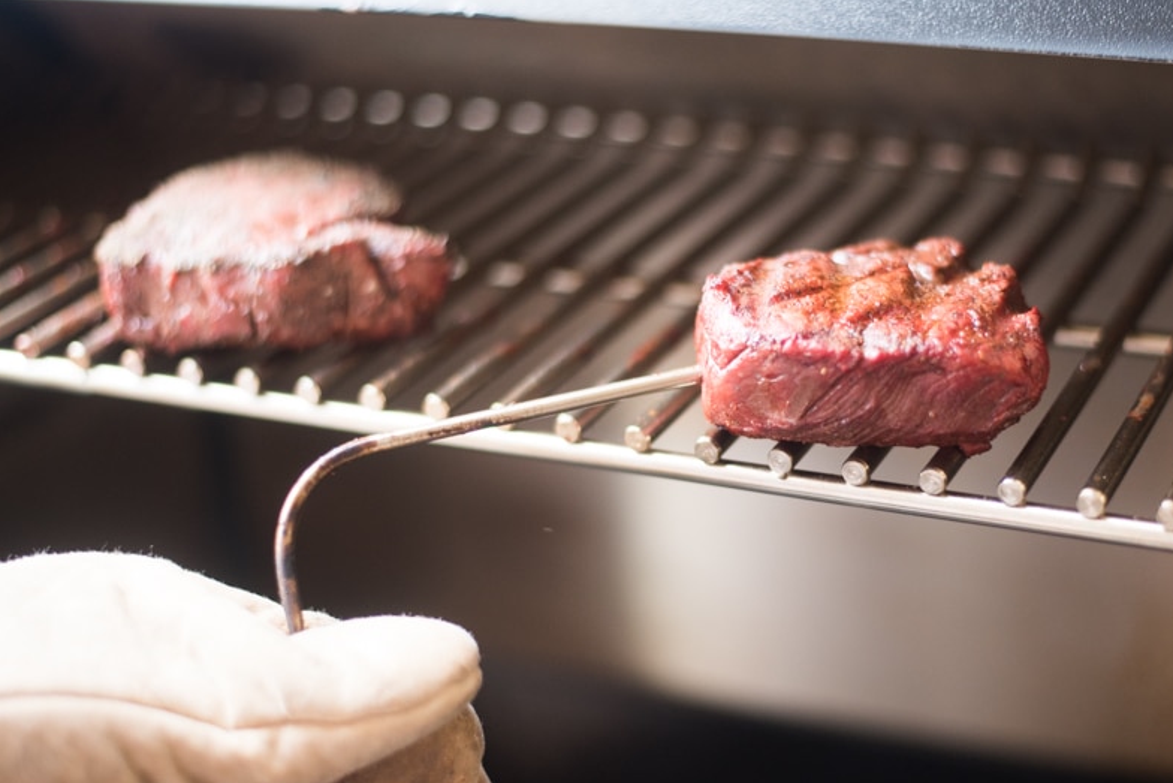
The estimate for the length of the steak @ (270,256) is 4.6in.
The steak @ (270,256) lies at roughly 31.6in from the camera.
